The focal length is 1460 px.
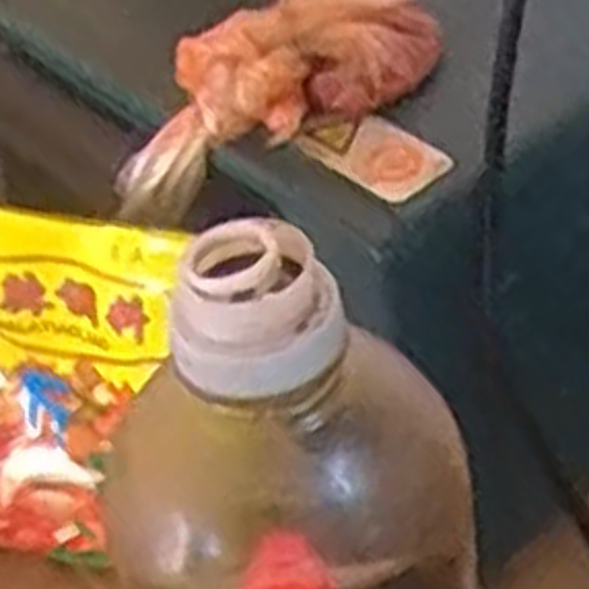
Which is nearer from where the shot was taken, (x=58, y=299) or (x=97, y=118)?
(x=58, y=299)

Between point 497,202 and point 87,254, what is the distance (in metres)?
0.161

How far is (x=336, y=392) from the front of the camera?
0.965 ft

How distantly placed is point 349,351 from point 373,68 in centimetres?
24.1

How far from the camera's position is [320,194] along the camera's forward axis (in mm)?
506

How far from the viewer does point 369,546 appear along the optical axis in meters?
0.308

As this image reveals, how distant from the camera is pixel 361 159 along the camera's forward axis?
50.5cm

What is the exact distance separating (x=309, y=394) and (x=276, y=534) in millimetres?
34

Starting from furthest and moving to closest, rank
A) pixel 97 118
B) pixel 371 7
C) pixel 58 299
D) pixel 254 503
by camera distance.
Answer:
pixel 97 118, pixel 58 299, pixel 371 7, pixel 254 503

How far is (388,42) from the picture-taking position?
51.4cm

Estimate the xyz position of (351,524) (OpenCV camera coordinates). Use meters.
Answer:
(0.012, 0.048, 0.306)

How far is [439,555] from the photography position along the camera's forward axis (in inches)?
12.29

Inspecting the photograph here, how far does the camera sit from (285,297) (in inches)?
11.17

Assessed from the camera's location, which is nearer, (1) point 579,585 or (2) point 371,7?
(2) point 371,7

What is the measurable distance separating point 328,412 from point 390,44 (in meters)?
0.247

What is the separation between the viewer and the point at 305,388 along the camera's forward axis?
29.2cm

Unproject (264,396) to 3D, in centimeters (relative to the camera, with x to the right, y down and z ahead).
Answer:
(-0.6, 2.0, 29.2)

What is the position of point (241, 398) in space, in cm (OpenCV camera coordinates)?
(-1.0, 2.1, 29.3)

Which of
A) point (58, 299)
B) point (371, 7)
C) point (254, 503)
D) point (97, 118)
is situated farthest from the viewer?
point (97, 118)

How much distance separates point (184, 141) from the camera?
0.521 metres

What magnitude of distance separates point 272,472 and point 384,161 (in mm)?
219
